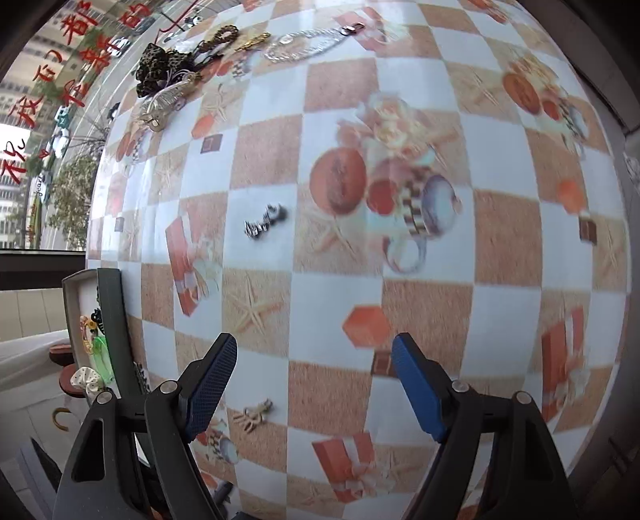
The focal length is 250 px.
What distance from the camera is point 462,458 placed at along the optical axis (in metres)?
0.04

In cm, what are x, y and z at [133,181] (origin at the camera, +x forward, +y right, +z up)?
(24.2, -23.6, 12.1)

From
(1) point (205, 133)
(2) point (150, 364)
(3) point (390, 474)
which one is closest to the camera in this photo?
(3) point (390, 474)

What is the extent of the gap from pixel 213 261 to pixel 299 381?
122 mm

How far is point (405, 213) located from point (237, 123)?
0.17 m

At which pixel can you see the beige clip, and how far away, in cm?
(255, 413), 18.7 cm

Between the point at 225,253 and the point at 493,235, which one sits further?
the point at 225,253

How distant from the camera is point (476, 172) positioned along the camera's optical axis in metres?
0.14

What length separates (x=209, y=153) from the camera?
20.3 cm

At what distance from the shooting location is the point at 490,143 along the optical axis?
0.13 meters

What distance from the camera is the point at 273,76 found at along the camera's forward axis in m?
0.18

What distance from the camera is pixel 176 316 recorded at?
0.706 ft

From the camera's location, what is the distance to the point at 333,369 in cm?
16.9

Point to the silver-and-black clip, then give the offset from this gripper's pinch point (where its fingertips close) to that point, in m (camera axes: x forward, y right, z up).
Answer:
[265,225], offset (0.054, -0.038, 0.073)

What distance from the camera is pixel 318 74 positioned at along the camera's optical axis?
0.556ft

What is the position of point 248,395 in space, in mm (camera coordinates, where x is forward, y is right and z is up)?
(191, -57, -107)

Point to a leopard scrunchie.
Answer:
[159,71]

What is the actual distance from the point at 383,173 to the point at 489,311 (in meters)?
0.12

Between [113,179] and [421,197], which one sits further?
[113,179]

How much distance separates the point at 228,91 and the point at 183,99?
82 mm
